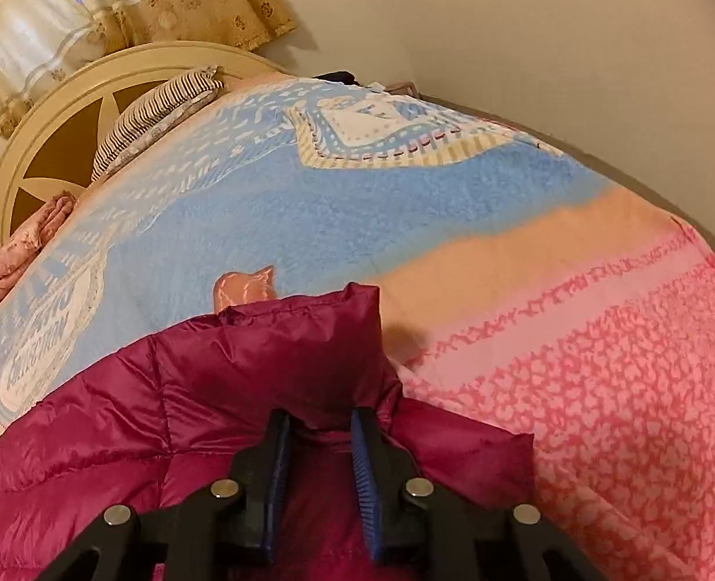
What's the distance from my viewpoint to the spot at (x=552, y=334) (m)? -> 0.118 meters from the camera.
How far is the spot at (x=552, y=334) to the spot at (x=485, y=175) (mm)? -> It's about 117 millimeters.
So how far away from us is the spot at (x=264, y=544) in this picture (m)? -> Somewhere near 0.056 meters.
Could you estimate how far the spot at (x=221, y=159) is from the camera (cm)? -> I'd estimate 41.4 centimeters.
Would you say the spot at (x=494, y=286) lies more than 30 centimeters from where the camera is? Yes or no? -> No
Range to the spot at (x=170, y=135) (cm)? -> I'd estimate 92.8 centimeters.
